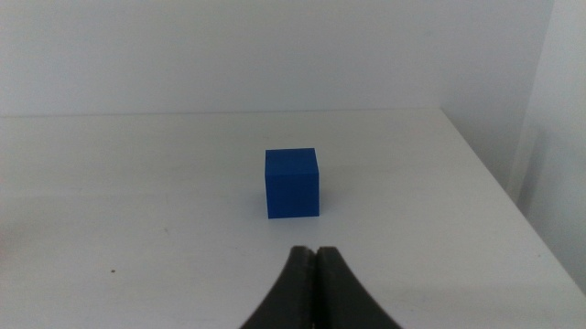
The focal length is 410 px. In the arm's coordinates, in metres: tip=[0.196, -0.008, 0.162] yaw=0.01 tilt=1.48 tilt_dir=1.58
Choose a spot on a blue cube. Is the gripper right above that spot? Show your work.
Blue cube: pixel (291, 173)
Where the gripper would land: below the picture
Offset right in the picture ≈ -0.012 m
Offset up in the picture ≈ 0.245 m
Picture right, in the arm's axes = (cos(yaw), sin(yaw)) = (cos(0.01), sin(0.01)) = (1.000, 0.010)
Picture up, in the arm's axes = (-sin(yaw), cos(yaw)) = (-0.010, 1.000)
Move = offset right × picture right + offset up × picture up = -0.012 × (1.000, 0.010) + 0.245 × (-0.010, 1.000) = (-0.014, 0.245) m
Target = tip + move = (0.196, -0.008) + (-0.014, 0.245) = (0.182, 0.237) m
Distance to move = √((-0.014)² + 0.245²) = 0.245 m
Lined up (within 0.02 m)? 0.245 ≥ 0.02, so no
